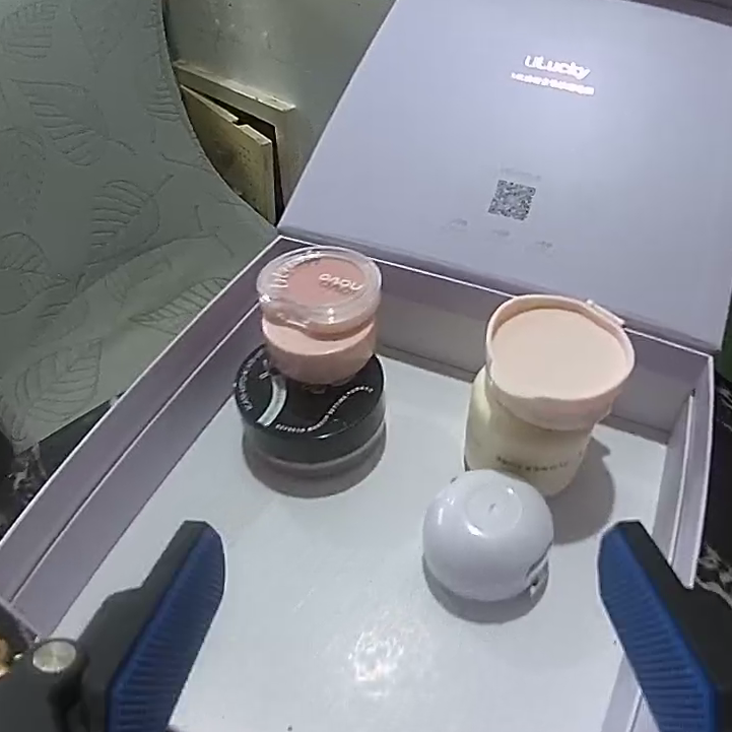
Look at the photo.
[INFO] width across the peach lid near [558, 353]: 5.8 centimetres.
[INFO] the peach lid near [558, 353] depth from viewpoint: 23.6 centimetres.
